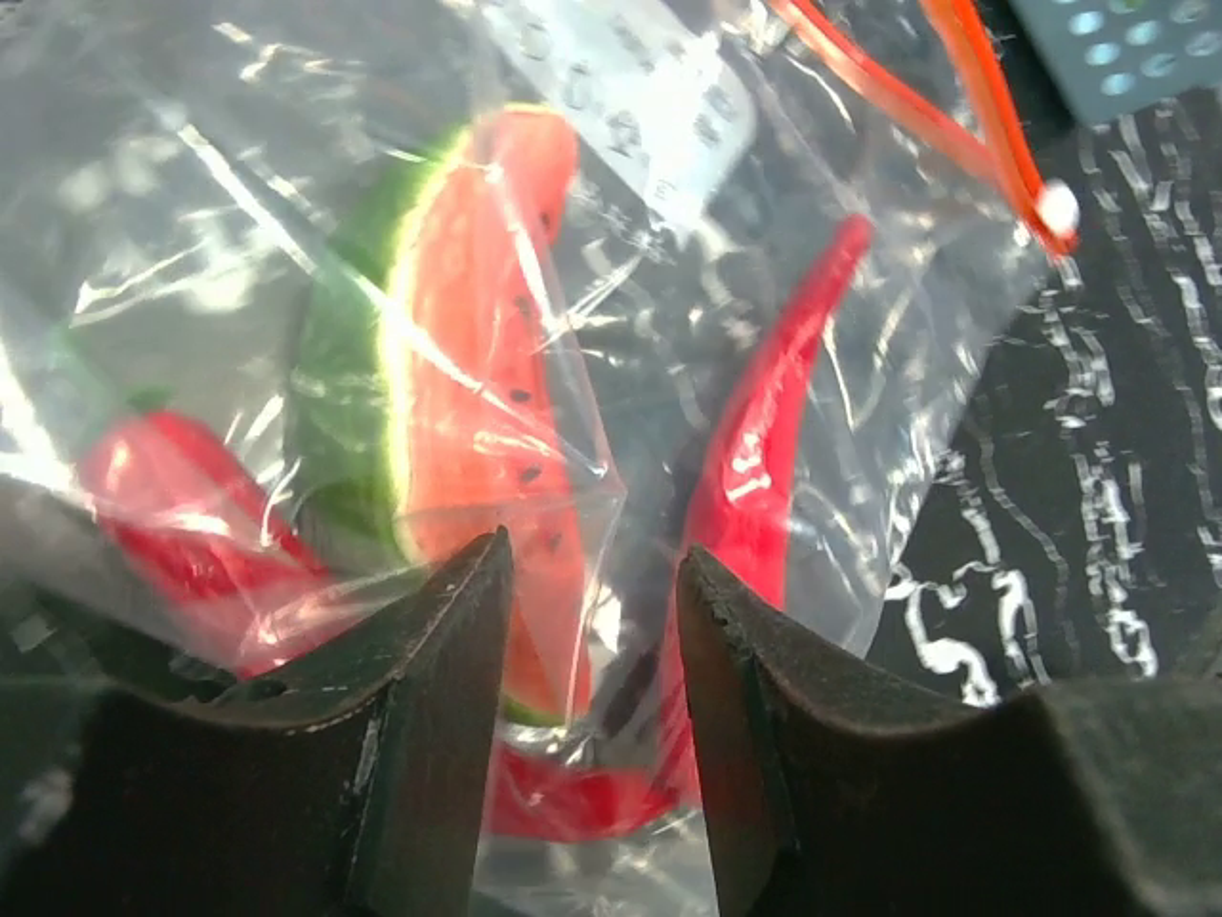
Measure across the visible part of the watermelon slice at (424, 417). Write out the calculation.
True size ≈ 5.5 cm
Edges: (297, 420), (553, 414)
Apparent size = √((553 − 297)² + (420 − 414)²) = 256 px
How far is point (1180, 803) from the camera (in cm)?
3.0
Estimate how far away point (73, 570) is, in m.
0.14
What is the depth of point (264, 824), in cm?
5.2
